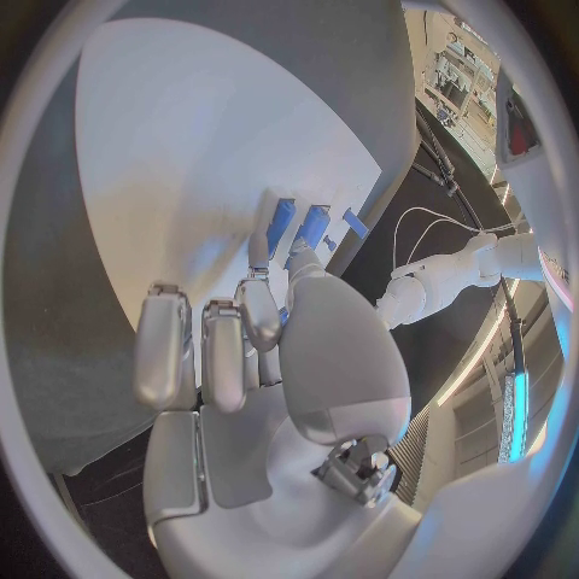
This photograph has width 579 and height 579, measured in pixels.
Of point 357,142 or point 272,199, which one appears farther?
point 357,142

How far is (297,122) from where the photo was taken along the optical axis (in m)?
0.089

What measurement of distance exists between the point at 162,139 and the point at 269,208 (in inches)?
3.37

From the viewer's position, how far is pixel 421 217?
524 millimetres

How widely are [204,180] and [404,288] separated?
0.376 m

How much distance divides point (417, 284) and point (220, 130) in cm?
39.2

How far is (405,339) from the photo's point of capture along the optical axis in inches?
32.20

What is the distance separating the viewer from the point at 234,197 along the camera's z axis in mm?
97

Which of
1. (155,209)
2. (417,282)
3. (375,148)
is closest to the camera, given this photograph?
(155,209)

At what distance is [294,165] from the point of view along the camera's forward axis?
0.115 metres

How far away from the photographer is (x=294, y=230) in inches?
6.04

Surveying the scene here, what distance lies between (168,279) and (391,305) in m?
0.376

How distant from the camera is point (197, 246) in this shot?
0.100 meters

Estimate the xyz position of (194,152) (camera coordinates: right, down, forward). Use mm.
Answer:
(-43, -53, 62)

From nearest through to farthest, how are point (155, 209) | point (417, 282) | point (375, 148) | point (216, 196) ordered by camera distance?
point (155, 209) → point (216, 196) → point (375, 148) → point (417, 282)

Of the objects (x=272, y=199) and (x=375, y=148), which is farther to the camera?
(x=375, y=148)

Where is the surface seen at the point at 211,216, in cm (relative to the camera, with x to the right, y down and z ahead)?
(-4.6, -3.7, 9.4)

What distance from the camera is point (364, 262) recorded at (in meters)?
0.753

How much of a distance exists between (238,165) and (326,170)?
102 mm

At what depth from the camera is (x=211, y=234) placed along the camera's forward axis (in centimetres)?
10.3

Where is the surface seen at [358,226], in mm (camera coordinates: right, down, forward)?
(118, -80, 235)

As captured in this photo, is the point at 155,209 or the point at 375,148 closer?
the point at 155,209

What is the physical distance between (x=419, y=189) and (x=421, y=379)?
3.002 feet
